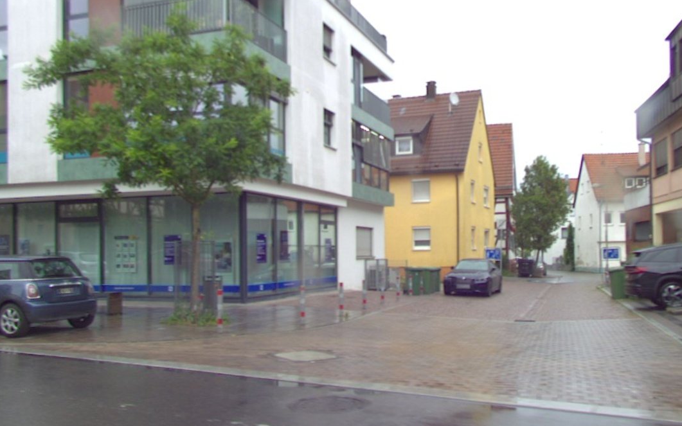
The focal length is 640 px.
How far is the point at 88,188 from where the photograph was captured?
18278mm

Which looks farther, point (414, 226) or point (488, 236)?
point (488, 236)

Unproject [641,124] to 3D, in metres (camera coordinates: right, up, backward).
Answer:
(15.00, 4.28, -31.39)

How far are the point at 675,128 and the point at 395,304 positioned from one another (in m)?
16.1

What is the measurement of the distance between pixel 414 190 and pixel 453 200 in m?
2.51

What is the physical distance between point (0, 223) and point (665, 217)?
1148 inches

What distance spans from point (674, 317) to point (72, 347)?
42.0ft

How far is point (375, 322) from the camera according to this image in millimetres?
15040

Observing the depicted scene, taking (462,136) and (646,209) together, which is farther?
(462,136)

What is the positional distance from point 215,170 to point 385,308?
7.30m

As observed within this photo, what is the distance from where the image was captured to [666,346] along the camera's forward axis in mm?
9870

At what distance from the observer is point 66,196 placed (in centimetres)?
1851

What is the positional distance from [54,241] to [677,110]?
77.4 feet

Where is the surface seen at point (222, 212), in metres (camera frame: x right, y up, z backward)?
(-3.38, 0.01, -18.59)

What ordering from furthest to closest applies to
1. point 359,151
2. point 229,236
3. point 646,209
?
point 646,209 > point 359,151 > point 229,236

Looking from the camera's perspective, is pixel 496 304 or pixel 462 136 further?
pixel 462 136

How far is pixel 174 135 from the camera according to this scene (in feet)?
41.7

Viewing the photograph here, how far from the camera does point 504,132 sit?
54.5 meters

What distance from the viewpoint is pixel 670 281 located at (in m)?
16.1

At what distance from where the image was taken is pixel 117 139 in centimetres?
1265

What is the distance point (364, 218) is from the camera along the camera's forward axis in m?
26.9

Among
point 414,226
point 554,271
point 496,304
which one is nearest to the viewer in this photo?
point 496,304

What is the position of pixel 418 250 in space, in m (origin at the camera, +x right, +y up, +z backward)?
(4.62, -2.14, -37.50)
